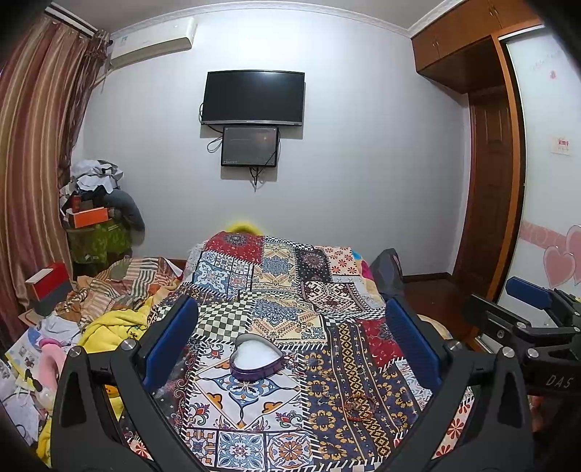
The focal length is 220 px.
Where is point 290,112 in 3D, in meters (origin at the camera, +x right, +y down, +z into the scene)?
(-0.009, -0.867, 1.422)

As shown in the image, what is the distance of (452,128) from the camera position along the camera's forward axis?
5.244ft

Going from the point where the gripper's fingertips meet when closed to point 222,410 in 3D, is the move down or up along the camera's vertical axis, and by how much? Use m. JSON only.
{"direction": "down", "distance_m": 0.237}

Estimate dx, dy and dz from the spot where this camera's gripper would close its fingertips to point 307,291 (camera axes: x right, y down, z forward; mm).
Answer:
(60, 176, 669)

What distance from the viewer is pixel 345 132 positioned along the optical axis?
1.55 m

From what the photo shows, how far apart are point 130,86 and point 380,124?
7.188 feet

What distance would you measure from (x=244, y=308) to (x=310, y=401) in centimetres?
28.7

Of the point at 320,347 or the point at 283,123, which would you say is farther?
the point at 283,123

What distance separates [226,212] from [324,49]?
1.57 m

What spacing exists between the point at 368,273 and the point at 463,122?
2063mm

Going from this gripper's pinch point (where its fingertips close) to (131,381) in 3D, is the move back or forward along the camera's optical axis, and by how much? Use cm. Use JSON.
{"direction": "back", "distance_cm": 8.5}

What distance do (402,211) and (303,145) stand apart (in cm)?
101.3

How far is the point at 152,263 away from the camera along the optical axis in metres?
1.03

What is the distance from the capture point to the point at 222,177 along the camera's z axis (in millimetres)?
1564

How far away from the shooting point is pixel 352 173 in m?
1.65

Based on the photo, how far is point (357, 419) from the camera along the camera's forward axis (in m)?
0.25

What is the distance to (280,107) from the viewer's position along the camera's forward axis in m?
1.41

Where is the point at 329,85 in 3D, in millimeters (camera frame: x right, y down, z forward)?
(298, -1154, 1441)

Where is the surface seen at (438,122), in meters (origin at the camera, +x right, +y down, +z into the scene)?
(1.387, -1.051, 1.575)

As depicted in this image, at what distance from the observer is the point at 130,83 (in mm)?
1231

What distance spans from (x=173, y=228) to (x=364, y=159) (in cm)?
161.5

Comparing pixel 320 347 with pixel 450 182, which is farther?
pixel 450 182

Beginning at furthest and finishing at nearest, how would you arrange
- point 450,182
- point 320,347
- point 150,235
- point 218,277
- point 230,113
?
point 450,182 > point 150,235 > point 230,113 > point 218,277 > point 320,347

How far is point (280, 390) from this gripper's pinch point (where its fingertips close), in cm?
30.2

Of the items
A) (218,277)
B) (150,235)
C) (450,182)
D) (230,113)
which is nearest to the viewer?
(218,277)

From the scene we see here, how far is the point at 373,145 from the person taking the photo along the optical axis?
5.240ft

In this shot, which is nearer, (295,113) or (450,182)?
(295,113)
